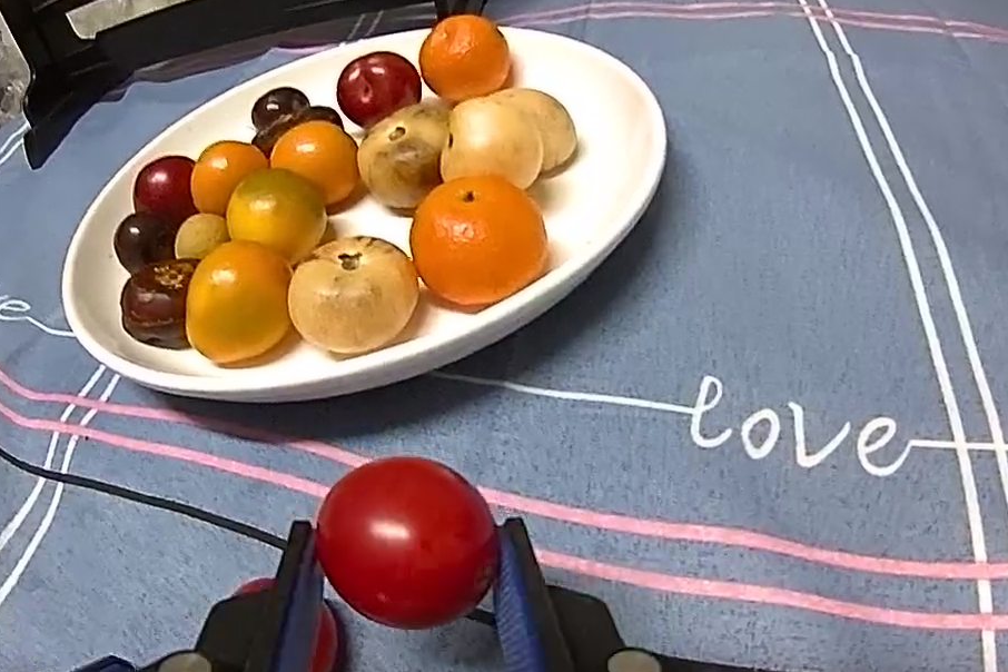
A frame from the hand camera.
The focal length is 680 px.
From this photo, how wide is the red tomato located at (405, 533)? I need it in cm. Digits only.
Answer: 3.0
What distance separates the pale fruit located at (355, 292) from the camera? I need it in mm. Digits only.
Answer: 201
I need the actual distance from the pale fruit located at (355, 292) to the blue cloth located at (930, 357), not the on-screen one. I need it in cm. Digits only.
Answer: 17.9
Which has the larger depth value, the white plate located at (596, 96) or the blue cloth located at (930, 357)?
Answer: white plate
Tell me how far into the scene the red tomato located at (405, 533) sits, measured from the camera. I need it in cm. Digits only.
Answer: 10.4
